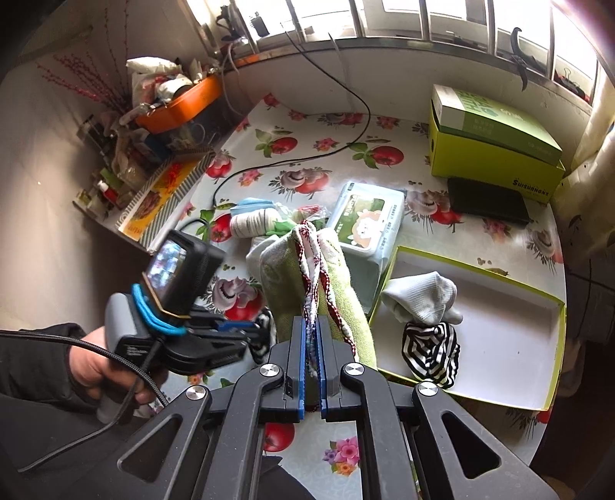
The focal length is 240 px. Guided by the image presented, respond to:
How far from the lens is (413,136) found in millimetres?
440

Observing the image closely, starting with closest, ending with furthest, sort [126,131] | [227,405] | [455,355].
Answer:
[227,405], [455,355], [126,131]

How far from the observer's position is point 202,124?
1.891ft

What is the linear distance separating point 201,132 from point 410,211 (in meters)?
0.623

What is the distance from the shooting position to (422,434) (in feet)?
0.166

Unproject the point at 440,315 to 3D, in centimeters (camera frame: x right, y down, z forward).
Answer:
(14.7, 5.9, 22.6)

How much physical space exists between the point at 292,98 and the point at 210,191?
0.337 m

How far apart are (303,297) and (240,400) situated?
0.256ft

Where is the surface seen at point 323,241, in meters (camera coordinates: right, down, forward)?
(0.010, -0.012, 0.144)

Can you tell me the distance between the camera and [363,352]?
0.124 meters

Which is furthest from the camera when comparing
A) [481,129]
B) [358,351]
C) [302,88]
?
[302,88]

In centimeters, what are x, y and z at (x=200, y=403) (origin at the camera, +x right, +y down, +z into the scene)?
(-3.4, 4.5, 6.0)

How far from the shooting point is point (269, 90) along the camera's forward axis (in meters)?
0.528

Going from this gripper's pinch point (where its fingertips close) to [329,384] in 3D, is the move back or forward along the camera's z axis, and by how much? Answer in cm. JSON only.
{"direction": "back", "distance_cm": 5.6}

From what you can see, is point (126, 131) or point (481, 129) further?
point (126, 131)

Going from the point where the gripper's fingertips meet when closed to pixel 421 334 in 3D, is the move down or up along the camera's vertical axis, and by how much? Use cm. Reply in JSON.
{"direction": "down", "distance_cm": 4.3}

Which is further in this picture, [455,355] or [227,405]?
[455,355]

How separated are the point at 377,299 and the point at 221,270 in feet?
0.855

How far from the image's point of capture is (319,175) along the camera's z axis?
437mm

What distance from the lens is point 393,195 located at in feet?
0.970

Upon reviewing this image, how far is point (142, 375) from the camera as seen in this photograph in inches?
5.18

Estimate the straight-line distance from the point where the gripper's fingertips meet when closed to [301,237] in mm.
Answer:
52

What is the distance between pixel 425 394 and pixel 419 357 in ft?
0.633

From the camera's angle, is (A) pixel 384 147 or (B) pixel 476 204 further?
(A) pixel 384 147

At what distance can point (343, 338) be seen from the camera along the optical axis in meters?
0.118

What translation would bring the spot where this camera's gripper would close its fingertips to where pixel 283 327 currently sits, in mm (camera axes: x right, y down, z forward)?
(-16, 5, 15)

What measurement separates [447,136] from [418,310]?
0.924ft
